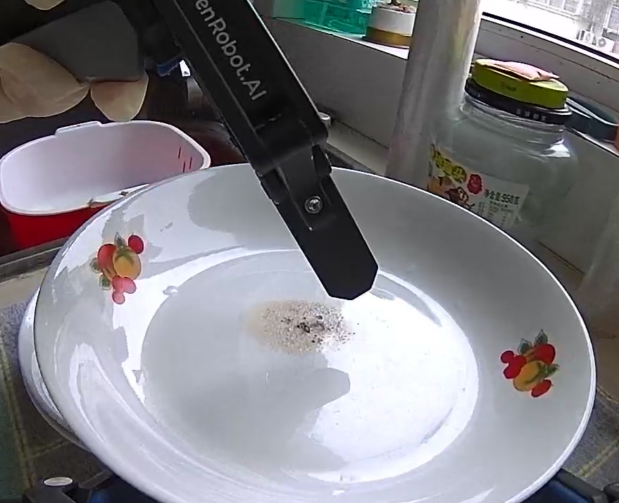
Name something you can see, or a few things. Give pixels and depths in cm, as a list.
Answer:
- red basket [79, 184]: 56.1 cm

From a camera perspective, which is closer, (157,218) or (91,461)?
(157,218)

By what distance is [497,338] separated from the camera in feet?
0.550

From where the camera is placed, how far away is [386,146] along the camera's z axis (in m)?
0.599

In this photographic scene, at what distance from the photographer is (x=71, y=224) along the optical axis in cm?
39.1

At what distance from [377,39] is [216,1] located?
0.555 m

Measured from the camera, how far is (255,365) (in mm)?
156

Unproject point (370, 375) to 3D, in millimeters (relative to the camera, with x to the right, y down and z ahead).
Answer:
(18, 38, 156)

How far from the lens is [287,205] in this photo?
145mm

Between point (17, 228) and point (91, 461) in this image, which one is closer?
point (91, 461)

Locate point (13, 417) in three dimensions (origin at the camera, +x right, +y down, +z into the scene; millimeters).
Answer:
(-155, 79, 231)

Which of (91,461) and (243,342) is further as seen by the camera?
(91,461)

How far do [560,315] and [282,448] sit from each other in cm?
9.6

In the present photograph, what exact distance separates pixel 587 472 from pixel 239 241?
0.215 metres

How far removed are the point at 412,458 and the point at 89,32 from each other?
172 mm

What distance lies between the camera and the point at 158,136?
563mm

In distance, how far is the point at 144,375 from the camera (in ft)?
0.477

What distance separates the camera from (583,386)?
126 millimetres
